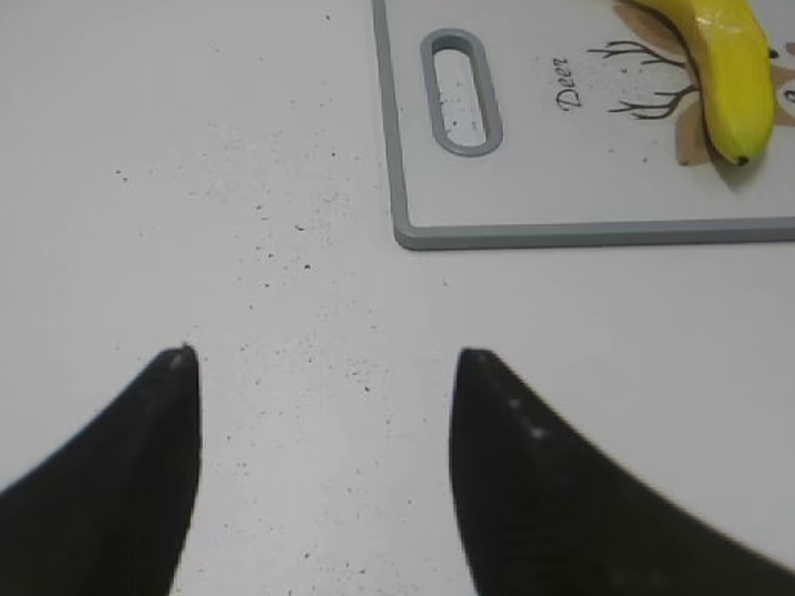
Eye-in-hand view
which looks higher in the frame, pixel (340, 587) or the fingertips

The fingertips are higher in the frame.

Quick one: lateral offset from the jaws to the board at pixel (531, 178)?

11.8 cm right to line up with the board at pixel (531, 178).

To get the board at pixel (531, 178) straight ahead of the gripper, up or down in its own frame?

To aim directly at the board at pixel (531, 178), the end effector must shift, in its own frame, down.

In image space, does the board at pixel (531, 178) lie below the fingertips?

No.

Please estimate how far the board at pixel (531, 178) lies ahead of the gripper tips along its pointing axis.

29.8 cm more.

